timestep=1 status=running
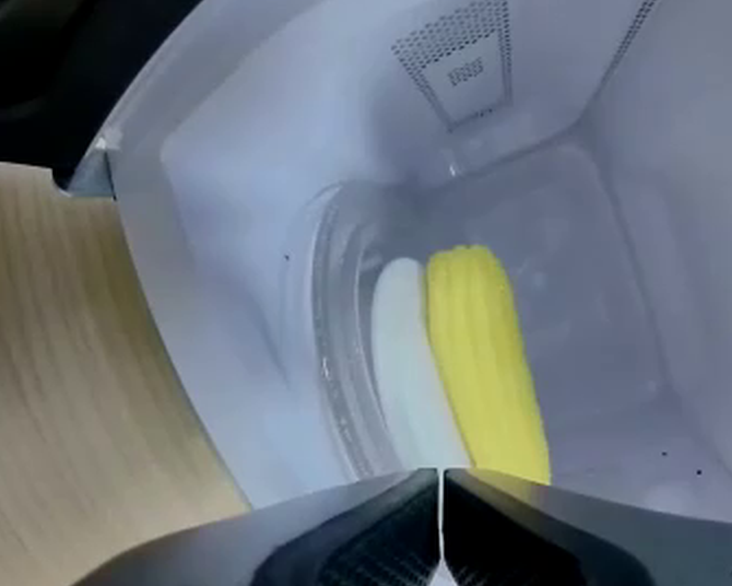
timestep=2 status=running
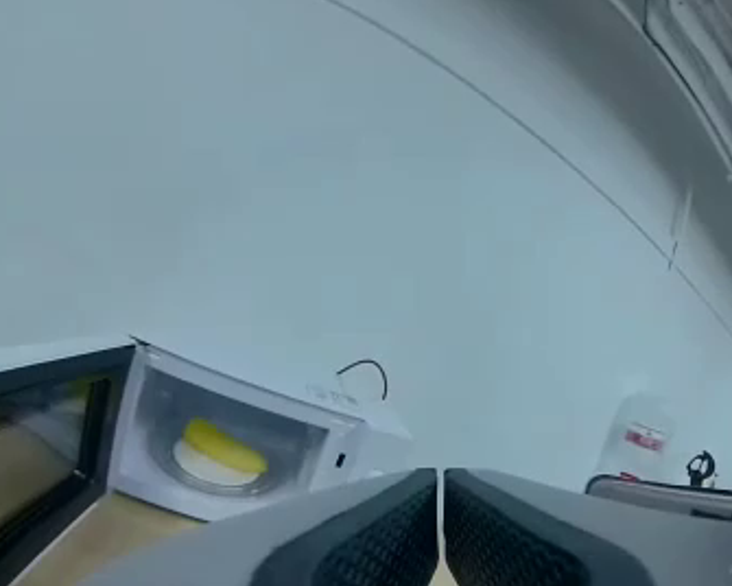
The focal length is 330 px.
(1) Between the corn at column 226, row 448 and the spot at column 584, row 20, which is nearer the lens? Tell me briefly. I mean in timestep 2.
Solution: Pretty sure it's the corn at column 226, row 448.
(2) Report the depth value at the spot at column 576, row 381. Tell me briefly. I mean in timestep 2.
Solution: Somewhere near 1190 mm.
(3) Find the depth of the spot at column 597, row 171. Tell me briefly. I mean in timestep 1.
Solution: The depth is 226 mm.
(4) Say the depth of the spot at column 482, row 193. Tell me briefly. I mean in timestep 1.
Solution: Roughly 255 mm from the viewpoint.
